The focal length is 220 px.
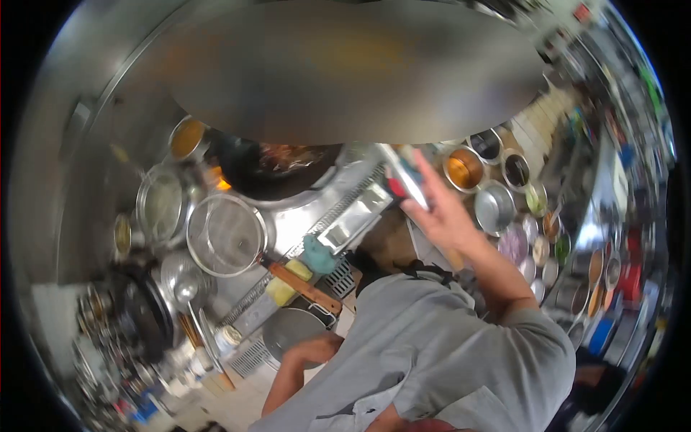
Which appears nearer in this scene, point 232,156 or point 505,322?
point 505,322

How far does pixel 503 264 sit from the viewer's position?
30.5 cm

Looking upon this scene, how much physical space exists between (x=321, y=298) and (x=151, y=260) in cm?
84.3

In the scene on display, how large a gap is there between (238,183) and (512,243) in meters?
0.989

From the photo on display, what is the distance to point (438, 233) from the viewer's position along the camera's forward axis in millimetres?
304

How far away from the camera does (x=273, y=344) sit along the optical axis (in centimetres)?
85.3

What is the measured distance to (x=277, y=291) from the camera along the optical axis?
65.1cm

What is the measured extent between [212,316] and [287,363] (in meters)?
0.576

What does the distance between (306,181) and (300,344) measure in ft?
1.334

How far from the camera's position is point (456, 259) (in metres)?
0.358

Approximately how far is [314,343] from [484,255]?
37.0 cm

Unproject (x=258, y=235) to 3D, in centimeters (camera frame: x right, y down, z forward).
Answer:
(-28.4, 6.4, 68.1)

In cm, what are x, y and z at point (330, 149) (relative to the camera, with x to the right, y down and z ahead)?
(-4.6, -20.0, 64.7)

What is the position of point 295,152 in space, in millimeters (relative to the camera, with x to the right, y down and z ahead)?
(-164, -212, 702)

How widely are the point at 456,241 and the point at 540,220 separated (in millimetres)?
670

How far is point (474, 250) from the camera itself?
0.306 m

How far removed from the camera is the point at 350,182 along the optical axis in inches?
32.16

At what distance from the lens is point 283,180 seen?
578 millimetres

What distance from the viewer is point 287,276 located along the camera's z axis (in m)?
0.634
